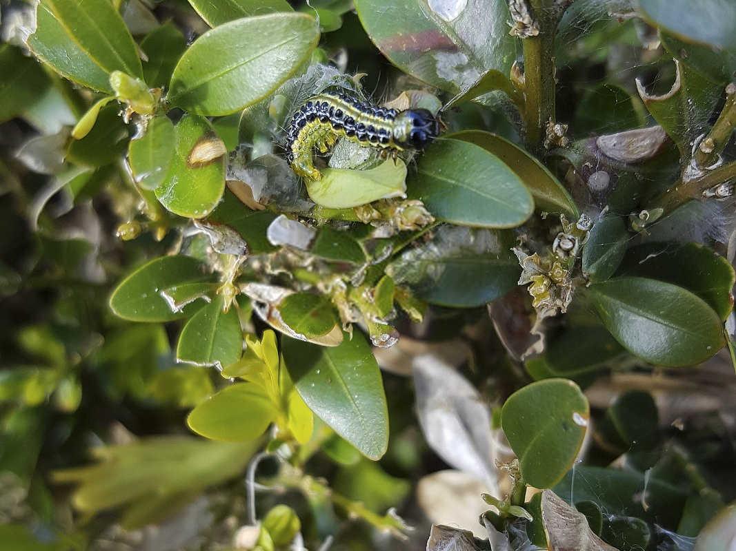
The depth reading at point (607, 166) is 12 centimetres.
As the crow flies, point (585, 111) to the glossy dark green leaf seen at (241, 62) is 5 centimetres.
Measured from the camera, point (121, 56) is 11 centimetres away.
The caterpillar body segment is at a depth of 12 centimetres.
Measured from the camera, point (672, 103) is 11 centimetres away.
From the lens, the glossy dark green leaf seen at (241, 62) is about 11 centimetres away.
